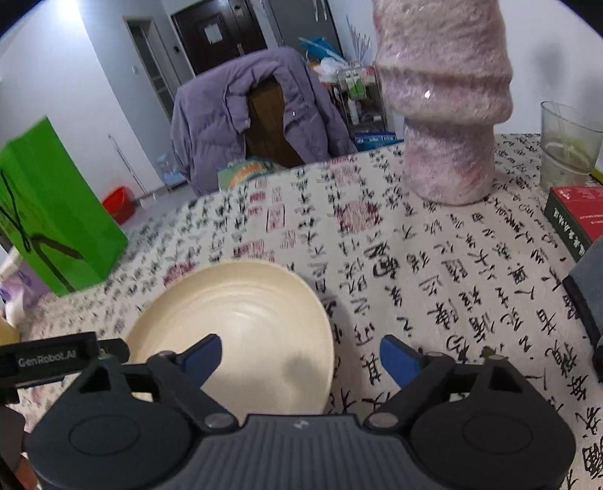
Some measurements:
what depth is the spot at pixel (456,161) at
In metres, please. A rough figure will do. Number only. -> 0.23
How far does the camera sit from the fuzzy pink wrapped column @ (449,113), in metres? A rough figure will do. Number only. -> 0.18
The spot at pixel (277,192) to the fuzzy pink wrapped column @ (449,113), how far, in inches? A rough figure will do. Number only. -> 10
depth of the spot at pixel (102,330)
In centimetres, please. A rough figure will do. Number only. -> 29
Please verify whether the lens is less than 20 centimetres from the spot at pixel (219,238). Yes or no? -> no
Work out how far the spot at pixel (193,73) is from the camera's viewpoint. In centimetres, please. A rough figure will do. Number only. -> 344
